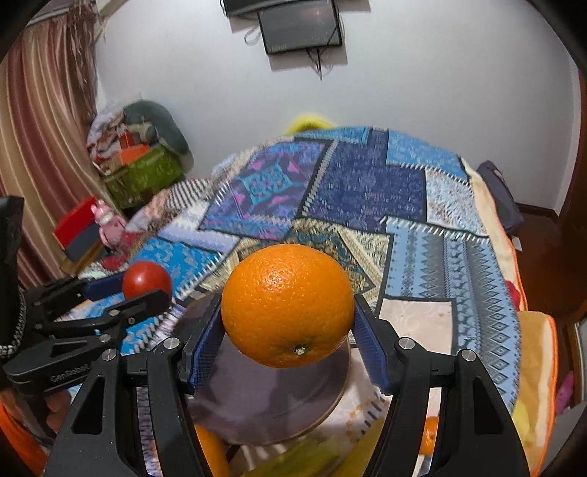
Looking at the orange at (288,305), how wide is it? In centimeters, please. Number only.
6.1

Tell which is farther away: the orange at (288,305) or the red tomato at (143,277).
red tomato

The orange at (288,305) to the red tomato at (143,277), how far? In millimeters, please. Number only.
125

